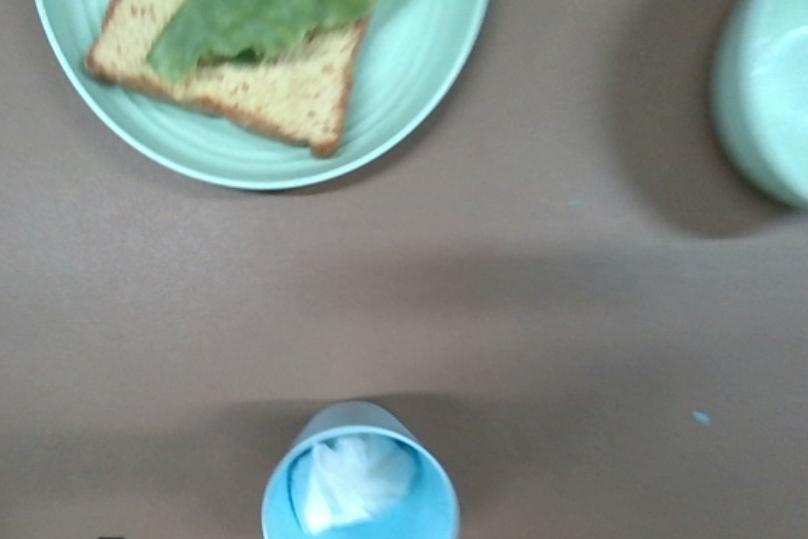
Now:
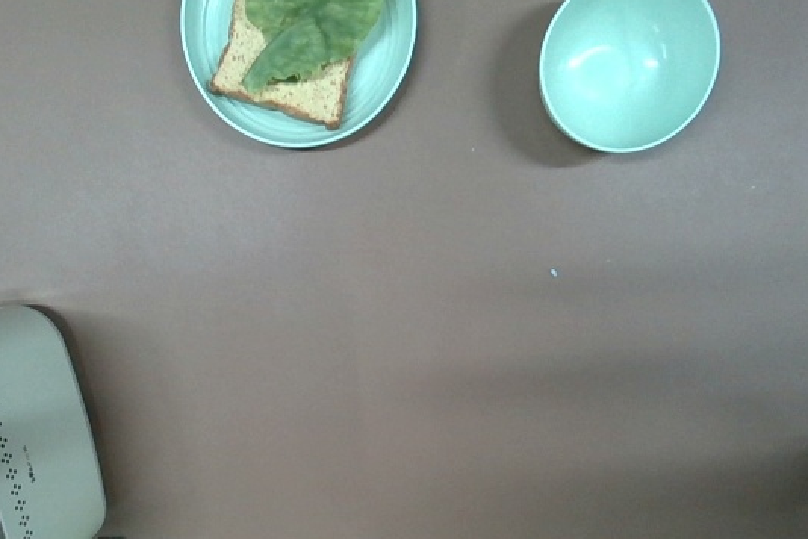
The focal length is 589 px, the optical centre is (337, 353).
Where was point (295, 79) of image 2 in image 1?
[255, 57]
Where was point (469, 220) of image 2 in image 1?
[562, 325]
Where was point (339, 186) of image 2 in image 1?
[332, 260]
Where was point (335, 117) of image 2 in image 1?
[329, 134]
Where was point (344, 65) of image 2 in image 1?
[349, 36]
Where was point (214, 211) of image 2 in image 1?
[101, 297]
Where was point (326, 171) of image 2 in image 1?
[308, 232]
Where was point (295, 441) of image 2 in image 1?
out of view
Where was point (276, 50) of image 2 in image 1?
out of view
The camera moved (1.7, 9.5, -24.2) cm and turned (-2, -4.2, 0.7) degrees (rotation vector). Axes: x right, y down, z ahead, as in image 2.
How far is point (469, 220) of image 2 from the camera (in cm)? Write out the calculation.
Same point in image 1: (562, 325)
Lens distortion: small
With the camera's turn undone = (562, 325) rotated by (2, 4.2, -0.7) degrees = (613, 300)
Parallax in x = 613 − 469 = 144 px
Pixels from centre = 613 − 337 = 276 px
Depth = (focal length × move right − pixels from centre × move ahead) ÷ parallax = (589 × 1.7 − 276 × (-24.2)) ÷ 144 = (1001.3 − (-6679.2)) ÷ 144 = 7680.5 ÷ 144 = 53.3 cm
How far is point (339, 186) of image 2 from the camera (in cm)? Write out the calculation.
Same point in image 1: (332, 260)
Lens distortion: small
With the camera's turn undone = (332, 260) rotated by (2, 4.2, -0.7) degrees = (374, 238)
Parallax in y = 238 − 186 = 52 px
Pixels from centre = 238 − 353 = -115 px
Depth = (focal length × move down − pixels from centre × move ahead) ÷ parallax = (589 × 9.5 − (-115) × (-24.2)) ÷ 52 = (5595.5 − 2783) ÷ 52 = 2812.5 ÷ 52 = 54.1 cm
